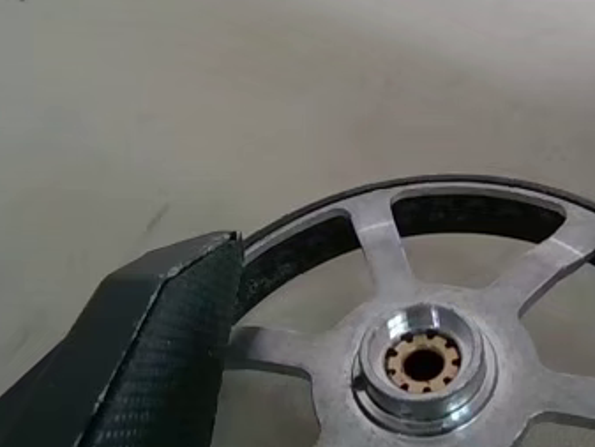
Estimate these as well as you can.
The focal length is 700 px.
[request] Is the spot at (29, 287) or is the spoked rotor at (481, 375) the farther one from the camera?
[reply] the spot at (29, 287)
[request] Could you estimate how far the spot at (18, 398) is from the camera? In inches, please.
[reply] 2.6 inches
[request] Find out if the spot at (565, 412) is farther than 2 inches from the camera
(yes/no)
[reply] yes
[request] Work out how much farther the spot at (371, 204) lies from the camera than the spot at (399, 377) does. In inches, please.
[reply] 0.9 inches
